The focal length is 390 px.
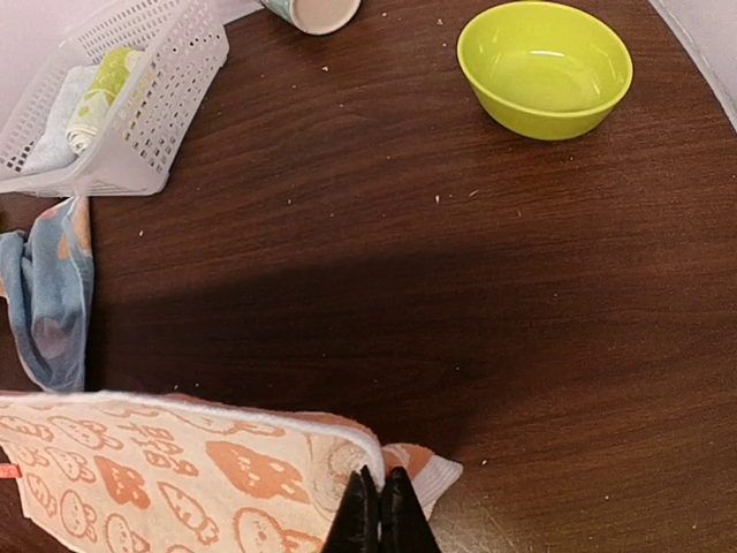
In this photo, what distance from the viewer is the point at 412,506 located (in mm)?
71

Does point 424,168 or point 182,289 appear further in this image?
point 182,289

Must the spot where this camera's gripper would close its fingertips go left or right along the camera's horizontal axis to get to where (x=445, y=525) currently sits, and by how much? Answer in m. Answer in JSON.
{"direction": "right", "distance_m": 0.038}

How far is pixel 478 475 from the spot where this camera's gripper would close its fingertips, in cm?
12.4

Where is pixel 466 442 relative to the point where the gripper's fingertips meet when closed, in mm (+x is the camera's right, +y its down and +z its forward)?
(49, 38, 104)

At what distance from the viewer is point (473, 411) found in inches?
7.90

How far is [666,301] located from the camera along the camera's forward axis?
186 millimetres

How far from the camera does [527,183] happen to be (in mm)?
232

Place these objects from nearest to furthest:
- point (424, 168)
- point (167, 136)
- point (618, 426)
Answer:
1. point (618, 426)
2. point (424, 168)
3. point (167, 136)

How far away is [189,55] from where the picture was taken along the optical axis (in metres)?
0.291

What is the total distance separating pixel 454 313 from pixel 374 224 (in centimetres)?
7.8

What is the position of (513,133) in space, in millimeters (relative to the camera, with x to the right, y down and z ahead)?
(95, -97, 245)

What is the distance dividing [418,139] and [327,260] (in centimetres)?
10.6

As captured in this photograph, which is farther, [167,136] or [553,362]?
[167,136]

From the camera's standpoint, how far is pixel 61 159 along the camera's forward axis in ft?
1.134

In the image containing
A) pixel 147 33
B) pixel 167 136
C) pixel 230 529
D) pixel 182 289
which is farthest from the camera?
pixel 147 33

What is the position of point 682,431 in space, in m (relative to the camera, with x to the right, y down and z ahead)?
(0.175, 0.089, 0.161)

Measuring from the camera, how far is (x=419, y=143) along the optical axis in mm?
262

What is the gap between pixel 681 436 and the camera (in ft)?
0.527

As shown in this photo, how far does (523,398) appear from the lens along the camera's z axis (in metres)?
0.195

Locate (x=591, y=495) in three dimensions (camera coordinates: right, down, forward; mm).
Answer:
(119, 121, 167)

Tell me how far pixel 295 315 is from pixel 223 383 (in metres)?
0.070

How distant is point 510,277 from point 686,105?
0.209 metres

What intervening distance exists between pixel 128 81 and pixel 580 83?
0.331 m

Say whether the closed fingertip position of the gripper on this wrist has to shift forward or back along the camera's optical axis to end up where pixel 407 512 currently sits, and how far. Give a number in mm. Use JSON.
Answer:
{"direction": "back", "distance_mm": 23}

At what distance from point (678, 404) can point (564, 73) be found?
0.234m

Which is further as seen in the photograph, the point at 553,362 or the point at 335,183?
the point at 335,183
